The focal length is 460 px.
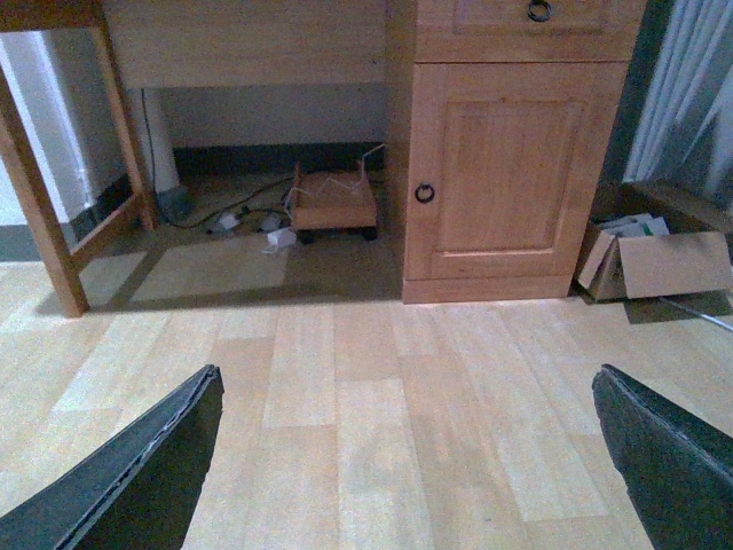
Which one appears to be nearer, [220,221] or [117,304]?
[117,304]

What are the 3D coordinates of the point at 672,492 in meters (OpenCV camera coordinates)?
(0.053, 0.037, 0.078)

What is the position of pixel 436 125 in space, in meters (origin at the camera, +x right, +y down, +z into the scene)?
(0.139, -0.308, 0.905)

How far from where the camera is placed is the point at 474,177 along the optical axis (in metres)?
0.960

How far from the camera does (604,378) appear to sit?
0.098m

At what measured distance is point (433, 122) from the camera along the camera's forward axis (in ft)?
2.956

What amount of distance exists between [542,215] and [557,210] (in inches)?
1.36

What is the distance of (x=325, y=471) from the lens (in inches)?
27.76

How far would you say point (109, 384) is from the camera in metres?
0.868

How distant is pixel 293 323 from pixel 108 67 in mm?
875

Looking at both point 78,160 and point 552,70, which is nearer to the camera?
point 552,70

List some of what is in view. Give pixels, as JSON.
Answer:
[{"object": "small wheeled wooden board", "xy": [332, 204]}, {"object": "cardboard box", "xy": [659, 262]}]

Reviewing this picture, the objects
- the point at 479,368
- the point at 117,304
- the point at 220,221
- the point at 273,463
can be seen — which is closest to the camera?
the point at 273,463

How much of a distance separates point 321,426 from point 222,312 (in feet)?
1.398

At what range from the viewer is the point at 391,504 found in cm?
65.7

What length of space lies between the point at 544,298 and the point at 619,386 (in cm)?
109.3

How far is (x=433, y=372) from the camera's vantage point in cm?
89.1

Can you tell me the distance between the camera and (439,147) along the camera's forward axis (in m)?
0.928
